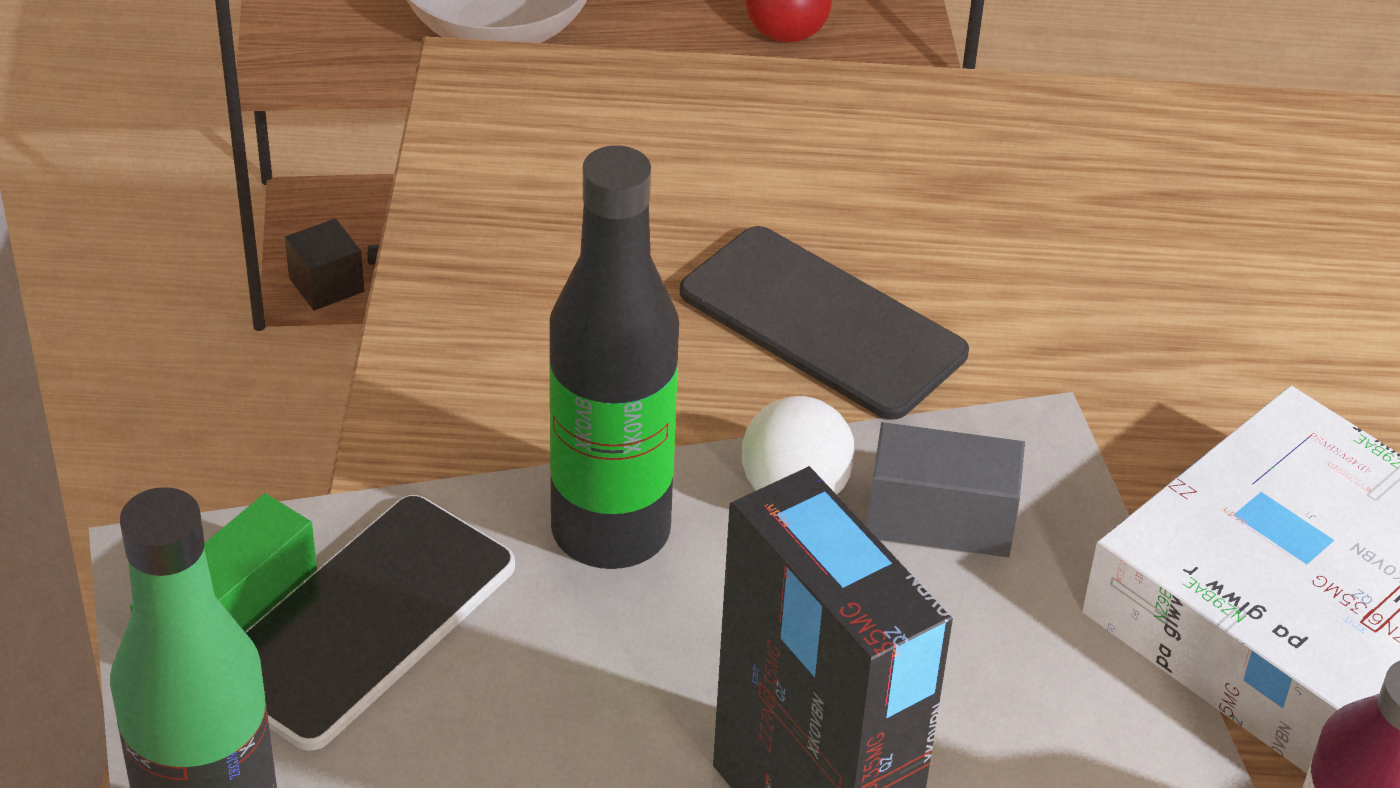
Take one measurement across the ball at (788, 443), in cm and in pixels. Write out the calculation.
True size ≈ 5.5 cm
Endpoints: (743, 441), (854, 446)
Size in the image = sqrt((854 - 743)^2 + (446 - 441)^2) = 111 px
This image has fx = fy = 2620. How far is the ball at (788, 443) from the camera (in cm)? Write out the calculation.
Depth = focal length * true size / size in the image = 2620 * 5.5 / 111 = 129.8 cm
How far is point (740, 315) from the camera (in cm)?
140.5
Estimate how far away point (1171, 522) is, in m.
1.248
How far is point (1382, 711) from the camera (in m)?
1.055
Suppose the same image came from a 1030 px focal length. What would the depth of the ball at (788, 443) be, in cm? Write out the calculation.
Depth = focal length * true size / size in the image = 1030 * 5.5 / 111 = 51.0 cm
